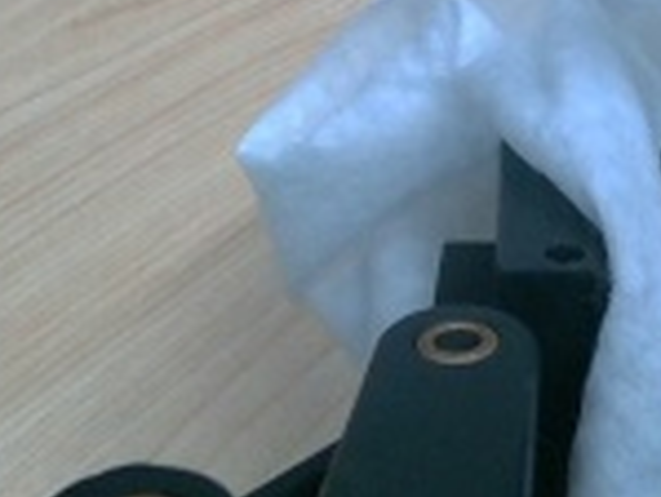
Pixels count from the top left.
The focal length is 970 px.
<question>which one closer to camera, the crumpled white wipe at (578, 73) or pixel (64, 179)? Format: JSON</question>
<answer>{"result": "crumpled white wipe at (578, 73)"}</answer>
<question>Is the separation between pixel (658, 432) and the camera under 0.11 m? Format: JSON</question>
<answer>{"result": true}</answer>
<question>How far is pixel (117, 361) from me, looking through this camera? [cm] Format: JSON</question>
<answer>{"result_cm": 18.4}</answer>
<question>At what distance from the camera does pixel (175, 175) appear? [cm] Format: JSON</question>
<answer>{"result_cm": 20.7}</answer>
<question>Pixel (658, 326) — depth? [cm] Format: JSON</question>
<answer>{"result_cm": 7.8}</answer>
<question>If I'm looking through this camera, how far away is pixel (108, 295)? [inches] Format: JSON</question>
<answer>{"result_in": 7.6}</answer>
